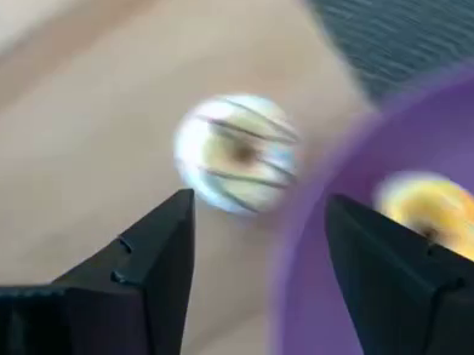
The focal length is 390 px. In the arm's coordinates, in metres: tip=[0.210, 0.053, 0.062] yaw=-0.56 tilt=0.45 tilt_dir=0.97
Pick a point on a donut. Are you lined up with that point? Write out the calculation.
Donut: at (235, 136)
Going straight down, the gripper lands at: (250, 198)
Error right in the picture ≈ -0.007 m
Error up in the picture ≈ 0.028 m
Picture right, in the arm's axes = (cos(yaw), sin(yaw)) = (cos(-0.56), sin(-0.56)) = (0.847, -0.531)
Picture up, in the arm's axes = (-sin(yaw), cos(yaw)) = (0.531, 0.847)
Move = error right · picture right + error up · picture up = -0.007 · (0.847, -0.531) + 0.028 · (0.531, 0.847) = (0.009, 0.027) m
Target = tip + move = (0.210, 0.053) + (0.009, 0.027) = (0.219, 0.080) m
Distance to move = √(0.009² + 0.027²) = 0.028 m
Lined up (within 0.02 m)? 0.028 ≥ 0.02, so no
